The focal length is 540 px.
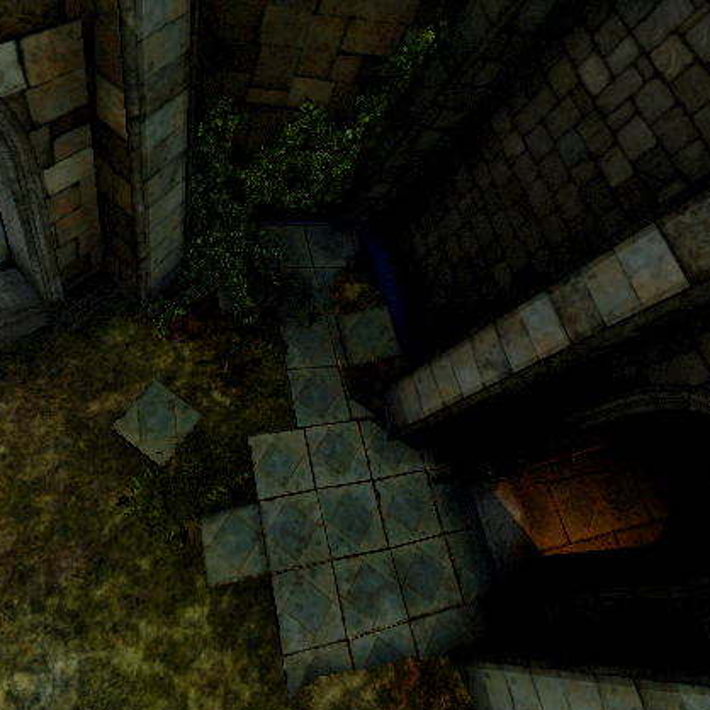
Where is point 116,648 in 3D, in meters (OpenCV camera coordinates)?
(-2.52, 3.02, 5.83)

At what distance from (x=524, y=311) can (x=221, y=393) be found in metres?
3.84

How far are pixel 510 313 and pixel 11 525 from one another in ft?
19.2

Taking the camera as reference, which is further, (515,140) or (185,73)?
(515,140)

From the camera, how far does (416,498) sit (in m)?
7.67

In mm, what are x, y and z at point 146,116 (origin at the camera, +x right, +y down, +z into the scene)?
(-1860, -2132, 4437)

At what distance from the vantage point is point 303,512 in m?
6.94

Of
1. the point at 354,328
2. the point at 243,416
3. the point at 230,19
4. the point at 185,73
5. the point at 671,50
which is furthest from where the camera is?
the point at 354,328

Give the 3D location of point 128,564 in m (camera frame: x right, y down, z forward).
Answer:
(-2.57, 2.32, 6.15)

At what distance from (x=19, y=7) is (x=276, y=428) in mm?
5329

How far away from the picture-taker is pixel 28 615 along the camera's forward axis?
5.61 m

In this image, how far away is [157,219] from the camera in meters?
5.79

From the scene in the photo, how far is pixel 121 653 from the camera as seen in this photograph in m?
5.84

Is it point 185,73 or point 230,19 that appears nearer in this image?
point 185,73

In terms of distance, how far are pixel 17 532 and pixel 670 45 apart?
812cm

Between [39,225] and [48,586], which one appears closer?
[39,225]

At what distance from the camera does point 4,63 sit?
3.55 m

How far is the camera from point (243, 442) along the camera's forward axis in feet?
23.0

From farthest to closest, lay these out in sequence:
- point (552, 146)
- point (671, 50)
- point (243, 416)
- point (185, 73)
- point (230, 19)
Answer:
point (243, 416)
point (552, 146)
point (230, 19)
point (671, 50)
point (185, 73)

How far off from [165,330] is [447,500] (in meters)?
4.42

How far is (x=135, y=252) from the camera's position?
231 inches

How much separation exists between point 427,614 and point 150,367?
14.9 ft

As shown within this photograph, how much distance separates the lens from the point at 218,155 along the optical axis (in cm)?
699
